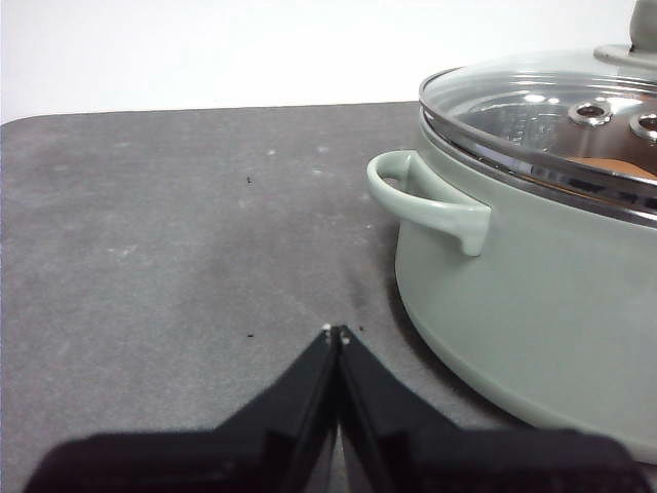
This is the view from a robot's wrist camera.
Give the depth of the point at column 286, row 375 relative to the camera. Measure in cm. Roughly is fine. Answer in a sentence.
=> The point at column 286, row 375 is at a depth of 10 centimeters.
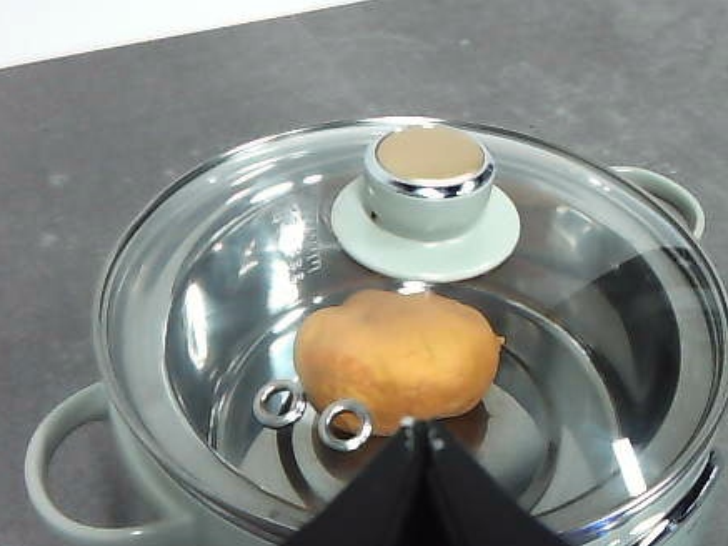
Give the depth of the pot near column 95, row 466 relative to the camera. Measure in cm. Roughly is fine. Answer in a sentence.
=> The pot near column 95, row 466 is at a depth of 40 centimeters.
